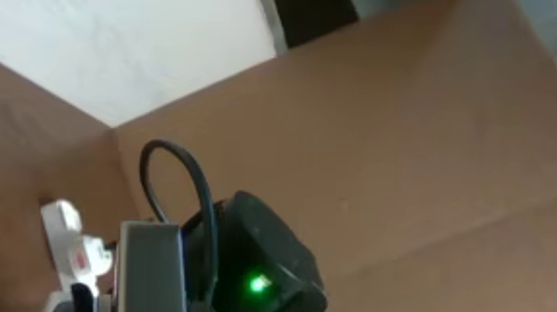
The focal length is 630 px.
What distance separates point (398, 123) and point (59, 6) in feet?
2.094

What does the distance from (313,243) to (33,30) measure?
0.608 m

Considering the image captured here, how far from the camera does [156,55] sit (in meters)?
0.999

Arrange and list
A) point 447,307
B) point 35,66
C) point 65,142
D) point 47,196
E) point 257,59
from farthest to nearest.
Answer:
point 257,59, point 447,307, point 65,142, point 35,66, point 47,196

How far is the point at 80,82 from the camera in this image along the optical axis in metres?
0.985

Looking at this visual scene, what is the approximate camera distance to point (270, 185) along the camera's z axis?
3.820 feet

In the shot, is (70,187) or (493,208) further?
(493,208)

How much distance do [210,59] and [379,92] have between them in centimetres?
30.4

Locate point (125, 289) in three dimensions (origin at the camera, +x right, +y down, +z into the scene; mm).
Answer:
(-21, 18, 84)

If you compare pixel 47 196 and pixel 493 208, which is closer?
pixel 47 196

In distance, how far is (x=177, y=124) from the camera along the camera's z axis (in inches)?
47.47

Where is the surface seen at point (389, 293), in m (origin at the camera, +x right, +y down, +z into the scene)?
(0.174, 0.225, 1.112)

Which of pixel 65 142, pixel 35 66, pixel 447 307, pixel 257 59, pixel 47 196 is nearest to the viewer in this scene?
pixel 47 196

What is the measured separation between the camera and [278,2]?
3.361 feet

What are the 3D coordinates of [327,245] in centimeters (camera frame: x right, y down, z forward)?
(7.7, 15.2, 113.6)

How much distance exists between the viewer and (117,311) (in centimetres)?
8.3

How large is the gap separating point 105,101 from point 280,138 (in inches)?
12.76

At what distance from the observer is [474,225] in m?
1.114

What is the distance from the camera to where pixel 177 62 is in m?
1.059

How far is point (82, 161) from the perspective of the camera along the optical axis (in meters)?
1.014

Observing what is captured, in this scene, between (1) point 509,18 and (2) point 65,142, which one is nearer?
(2) point 65,142

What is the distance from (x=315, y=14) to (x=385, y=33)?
145 mm

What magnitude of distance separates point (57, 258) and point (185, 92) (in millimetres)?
512
